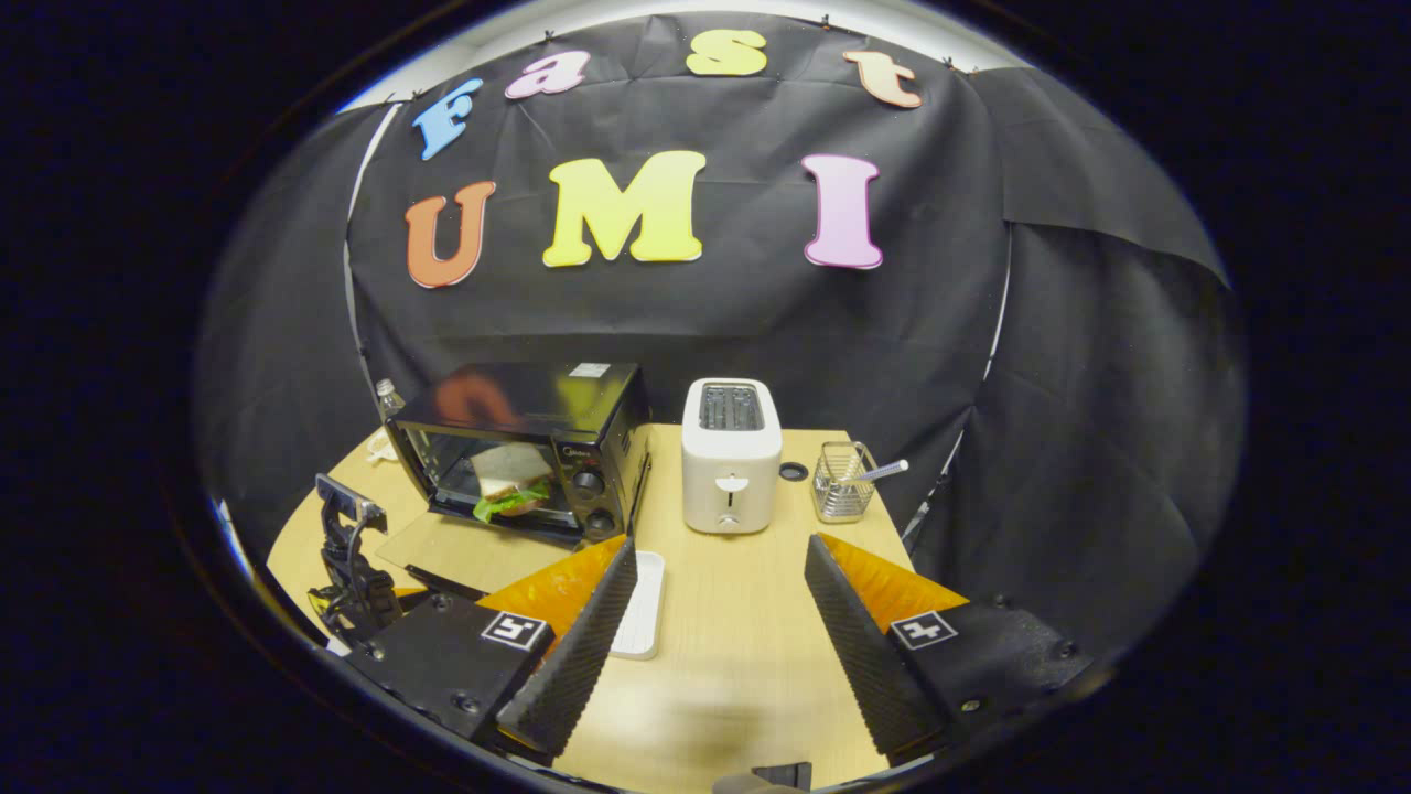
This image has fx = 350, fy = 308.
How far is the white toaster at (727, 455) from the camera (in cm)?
38.9
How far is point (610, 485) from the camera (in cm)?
35.2
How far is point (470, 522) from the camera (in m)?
0.410
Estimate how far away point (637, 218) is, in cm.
63.7
